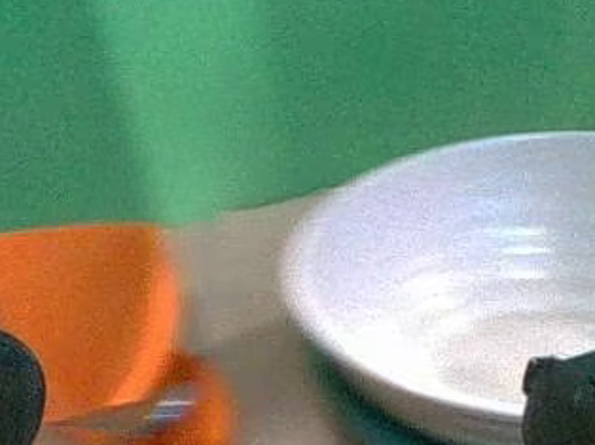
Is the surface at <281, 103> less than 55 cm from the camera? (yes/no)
yes
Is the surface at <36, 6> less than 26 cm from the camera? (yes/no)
no
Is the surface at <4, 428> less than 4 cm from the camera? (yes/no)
no
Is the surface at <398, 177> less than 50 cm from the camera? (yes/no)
yes
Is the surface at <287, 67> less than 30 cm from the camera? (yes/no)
no
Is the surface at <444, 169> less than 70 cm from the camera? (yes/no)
yes
